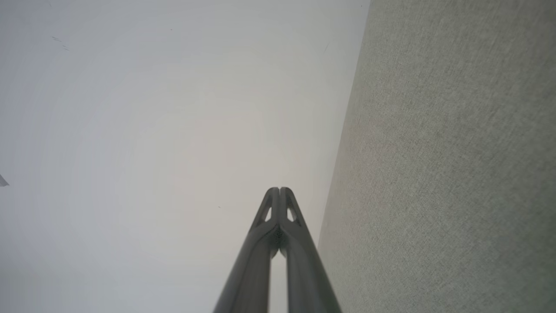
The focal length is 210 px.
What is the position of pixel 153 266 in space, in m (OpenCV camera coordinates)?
(-0.434, 0.330, 0.734)

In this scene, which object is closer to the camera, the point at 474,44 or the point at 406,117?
the point at 474,44

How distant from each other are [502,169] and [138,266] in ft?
3.01

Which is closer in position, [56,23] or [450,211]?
[450,211]

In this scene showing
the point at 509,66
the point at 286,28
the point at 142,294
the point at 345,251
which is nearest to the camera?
the point at 509,66

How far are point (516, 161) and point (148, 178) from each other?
69.2cm

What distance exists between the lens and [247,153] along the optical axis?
0.58 m

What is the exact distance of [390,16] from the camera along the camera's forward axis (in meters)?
0.21

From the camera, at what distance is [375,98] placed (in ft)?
0.79

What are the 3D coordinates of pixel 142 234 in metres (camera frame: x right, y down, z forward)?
(-0.431, 0.198, 0.669)

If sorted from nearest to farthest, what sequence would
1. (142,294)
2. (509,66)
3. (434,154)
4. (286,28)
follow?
(509,66) < (434,154) < (286,28) < (142,294)

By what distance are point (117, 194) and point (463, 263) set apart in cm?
75.2

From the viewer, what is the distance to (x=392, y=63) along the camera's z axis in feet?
0.68

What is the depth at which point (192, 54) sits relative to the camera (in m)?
0.49

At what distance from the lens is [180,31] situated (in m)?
0.47

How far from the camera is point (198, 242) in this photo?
69.6 cm

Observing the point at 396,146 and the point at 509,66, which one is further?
the point at 396,146

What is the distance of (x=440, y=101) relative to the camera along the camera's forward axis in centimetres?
15.1

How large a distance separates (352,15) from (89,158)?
750mm

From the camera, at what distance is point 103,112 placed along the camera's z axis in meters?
0.52

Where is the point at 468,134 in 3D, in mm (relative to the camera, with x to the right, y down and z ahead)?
(118, -23, 130)

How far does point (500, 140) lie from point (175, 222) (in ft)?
2.38

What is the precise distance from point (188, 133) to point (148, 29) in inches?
9.36
